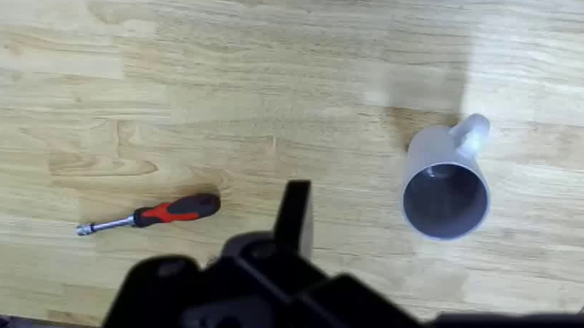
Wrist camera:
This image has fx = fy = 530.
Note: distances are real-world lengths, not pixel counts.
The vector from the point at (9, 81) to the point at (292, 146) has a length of 35 cm.
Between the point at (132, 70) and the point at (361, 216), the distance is 32 cm.
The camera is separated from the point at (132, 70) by 64 cm.
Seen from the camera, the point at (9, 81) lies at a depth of 68 cm.
